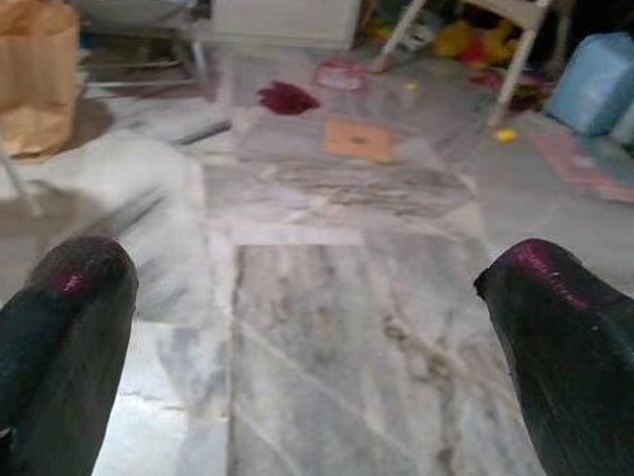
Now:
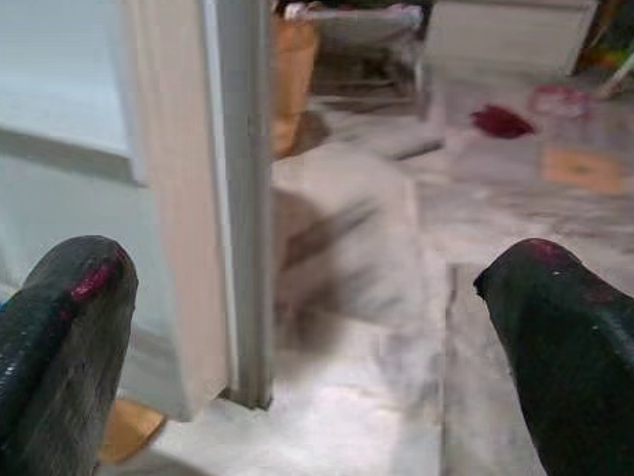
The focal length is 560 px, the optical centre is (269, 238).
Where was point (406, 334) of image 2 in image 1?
[192, 327]
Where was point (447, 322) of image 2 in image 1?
[234, 307]
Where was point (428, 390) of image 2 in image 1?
[215, 381]
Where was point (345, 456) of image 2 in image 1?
[128, 470]
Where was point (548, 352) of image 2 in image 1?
on the gripper
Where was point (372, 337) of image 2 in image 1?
[156, 336]
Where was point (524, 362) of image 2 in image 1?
on the gripper
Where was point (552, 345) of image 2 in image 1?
on the gripper
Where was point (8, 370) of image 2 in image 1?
on the gripper
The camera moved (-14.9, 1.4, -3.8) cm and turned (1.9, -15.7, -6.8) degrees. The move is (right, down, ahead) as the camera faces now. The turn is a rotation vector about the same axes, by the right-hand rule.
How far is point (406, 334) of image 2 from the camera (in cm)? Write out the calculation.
Match in image 1: (192, 327)
Lens distortion: small
Corrected for the turn = (192, 327) rotated by (-1.9, 15.7, 6.8) degrees = (335, 345)
Shift in x = 335 − 406 = -71 px
Pixels from centre = 335 − 269 = 66 px
Depth = (focal length × move right − pixels from centre × move ahead) ÷ shift = (560 × (-14.9) − 66 × (-3.8)) ÷ (-71) = (-8344 − (-250.8)) ÷ (-71) = -8093.2 ÷ (-71) = 114.0 cm
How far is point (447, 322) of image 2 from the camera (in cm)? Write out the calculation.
Match in image 1: (234, 307)
Lens distortion: small
Corrected for the turn = (234, 307) rotated by (-1.9, 15.7, 6.8) degrees = (380, 332)
Shift in x = 380 − 447 = -67 px
Pixels from centre = 380 − 269 = 111 px
Depth = (focal length × move right − pixels from centre × move ahead) ÷ shift = (560 × (-14.9) − 111 × (-3.8)) ÷ (-67) = (-8344 − (-421.8)) ÷ (-67) = -7922.2 ÷ (-67) = 118.2 cm
